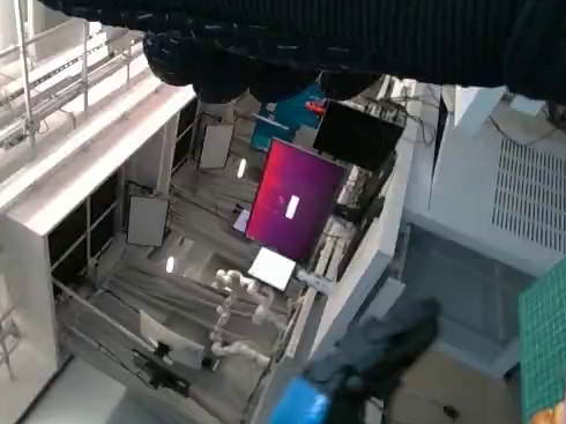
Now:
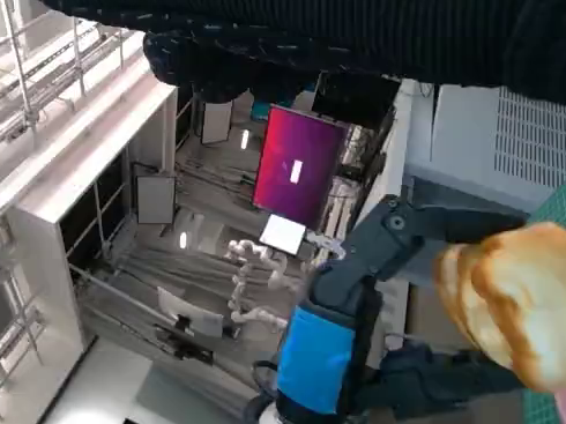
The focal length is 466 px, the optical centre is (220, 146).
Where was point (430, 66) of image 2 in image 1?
on the gripper
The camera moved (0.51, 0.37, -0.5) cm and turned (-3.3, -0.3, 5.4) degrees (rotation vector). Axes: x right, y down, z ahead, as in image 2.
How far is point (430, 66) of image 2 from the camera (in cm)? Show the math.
In image 1: it moves with the camera, so can't triangulate
Depth ≈ 10.0 cm
